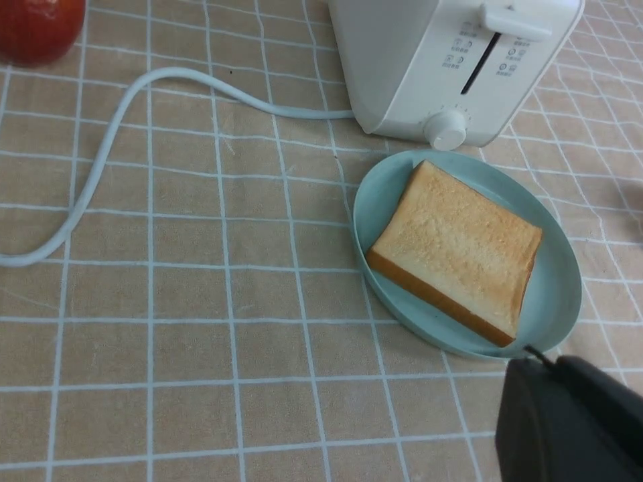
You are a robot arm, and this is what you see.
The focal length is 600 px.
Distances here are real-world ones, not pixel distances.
The estimated distance from point (234, 74) to point (374, 98) is 0.12 metres.
The z-distance from the camera to point (118, 142) is 0.42 metres.
Measured from the camera, point (198, 175) is 0.42 metres away.
Checking point (163, 193) against point (124, 452), the farther from the camera turns out to be point (163, 193).
Along the camera's viewing axis, point (374, 98) is 0.46 metres out.
Measured from the camera, point (234, 74) is 0.49 metres away.
The camera sees point (135, 382) at a depth of 0.33 metres.
